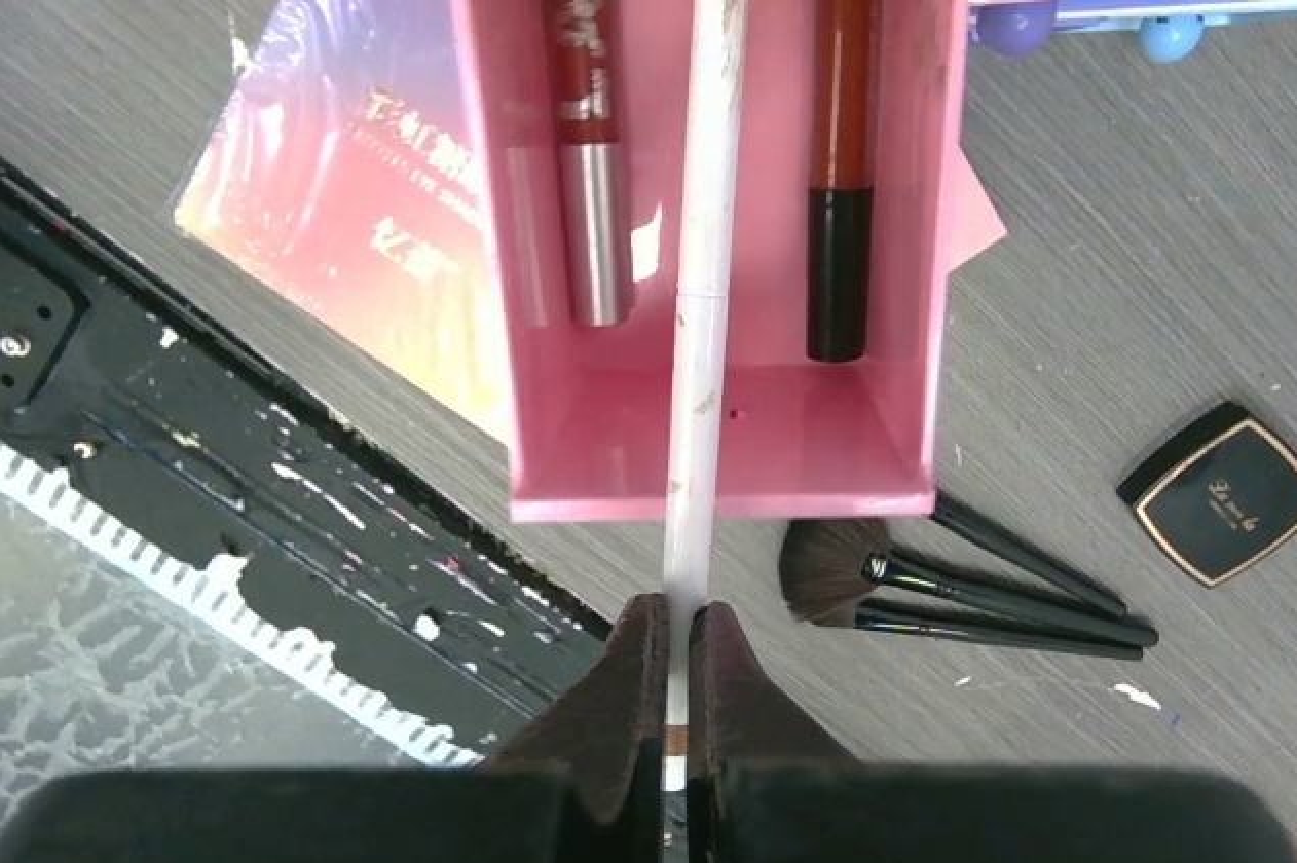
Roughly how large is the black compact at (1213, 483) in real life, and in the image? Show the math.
Real size ~ 7.0 cm
Endpoints: (1176, 436), (1269, 554)
Apparent size = sqrt((1269 - 1176)**2 + (554 - 436)**2) = 150 px
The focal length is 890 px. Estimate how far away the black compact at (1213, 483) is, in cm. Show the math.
Depth = focal length * real size / apparent size = 890 * 7.0 / 150 = 41.5 cm
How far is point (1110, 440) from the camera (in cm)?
39.7
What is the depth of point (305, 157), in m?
0.345
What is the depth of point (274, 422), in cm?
40.5
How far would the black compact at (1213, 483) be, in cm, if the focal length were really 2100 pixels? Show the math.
Depth = focal length * real size / apparent size = 2100 * 7.0 / 150 = 98.0 cm
